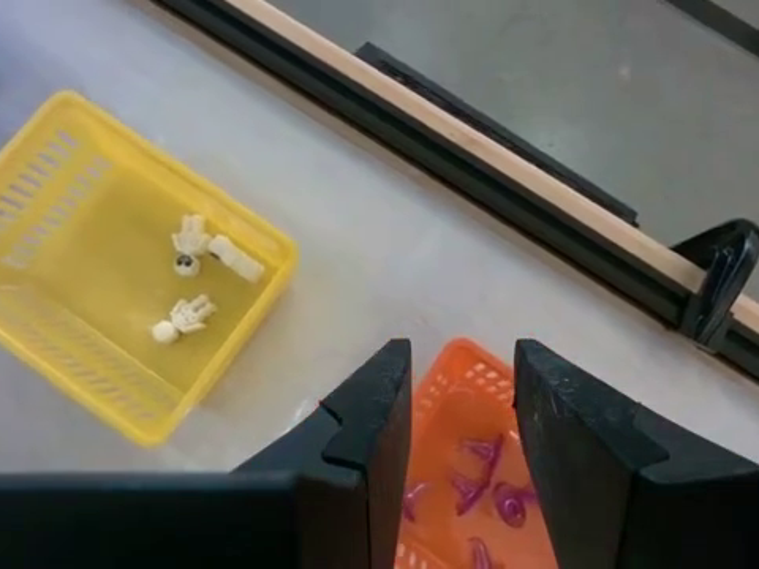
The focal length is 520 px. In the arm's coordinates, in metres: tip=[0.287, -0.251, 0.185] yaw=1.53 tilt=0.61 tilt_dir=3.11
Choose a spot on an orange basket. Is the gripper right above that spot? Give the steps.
Orange basket: at (454, 380)
Where the gripper would land: (447, 395)
Offset right in the picture ~ 0.003 m
Offset up in the picture ~ 0.007 m
Picture right, in the arm's axes = (cos(yaw), sin(yaw)) = (cos(1.53), sin(1.53)) = (0.041, 0.999)
Picture up, in the arm's axes = (-sin(yaw), cos(yaw)) = (-0.999, 0.041)
Move = offset right * picture right + offset up * picture up = 0.003 * (0.041, 0.999) + 0.007 * (-0.999, 0.041) = (-0.007, 0.003) m
Goal = tip + move = (0.287, -0.251) + (-0.007, 0.003) = (0.280, -0.248) m
Length of the move = sqrt((-0.007)**2 + 0.003**2) = 0.008 m
Lined up (within 0.02 m)? 0.008 < 0.02, so yes
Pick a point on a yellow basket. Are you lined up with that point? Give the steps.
Yellow basket: at (51, 253)
Where the gripper would land: (447, 395)
Offset right in the picture ~ -0.224 m
Offset up in the picture ~ 0.077 m
Picture right, in the arm's axes = (cos(yaw), sin(yaw)) = (cos(1.53), sin(1.53)) = (0.041, 0.999)
Picture up, in the arm's axes = (-sin(yaw), cos(yaw)) = (-0.999, 0.041)
Move = offset right * picture right + offset up * picture up = -0.224 * (0.041, 0.999) + 0.077 * (-0.999, 0.041) = (-0.086, -0.221) m
Goal = tip + move = (0.287, -0.251) + (-0.086, -0.221) = (0.201, -0.472) m
Length of the move = sqrt((-0.086)**2 + (-0.221)**2) = 0.237 m
Lined up (within 0.02 m)? 0.237 >= 0.02, so no
